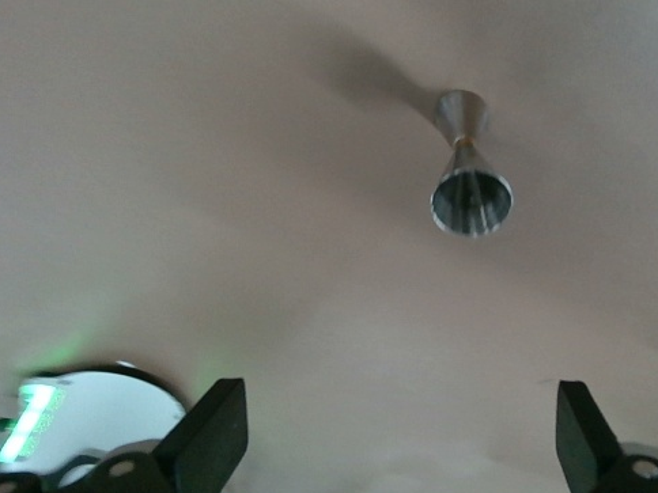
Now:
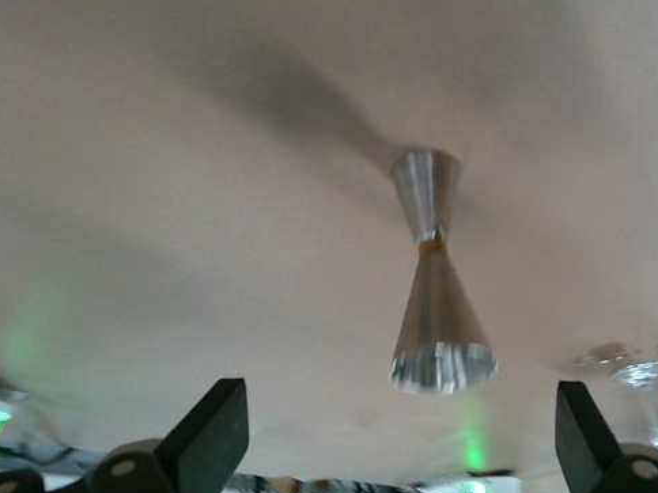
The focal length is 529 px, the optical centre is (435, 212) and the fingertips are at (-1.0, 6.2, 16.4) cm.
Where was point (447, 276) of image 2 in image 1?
[476, 159]
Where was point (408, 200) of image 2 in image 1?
[445, 126]
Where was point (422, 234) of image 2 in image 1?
[455, 139]
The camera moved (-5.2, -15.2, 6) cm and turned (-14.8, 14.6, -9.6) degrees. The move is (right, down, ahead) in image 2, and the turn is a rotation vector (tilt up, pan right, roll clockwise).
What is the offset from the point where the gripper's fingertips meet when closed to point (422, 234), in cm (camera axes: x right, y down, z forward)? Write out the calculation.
Match in image 1: (455, 139)
Lens distortion: small
Corrected for the turn = (455, 139) rotated by (14.8, -14.6, 9.6) degrees = (340, -19)
Disparity in y = -19 − 234 = -253 px
Pixels from centre = -19 − 212 = -231 px
Depth = (focal length × move down − pixels from centre × move ahead) / disparity = (529 × (-15.2) − (-231) × 6) / (-253) = (-8040.8 − (-1386)) / (-253) = -6654.8 / (-253) = 26.3 cm
Right of the camera = (x − centre x) × depth / focal length = (422 − 435) × 26.3 / 529 = -0.6 cm
Down from the camera = (y − centre y) × depth / focal length = (234 − 212) × 26.3 / 529 = 1.1 cm
Offset = (right, down, depth) − fingertips = (-0.6, 1.1, 26.3) − (-1.0, 6.2, 16.4) = (0.4, -5.1, 9.9) cm
If I closed now, would that point be between the fingertips? no
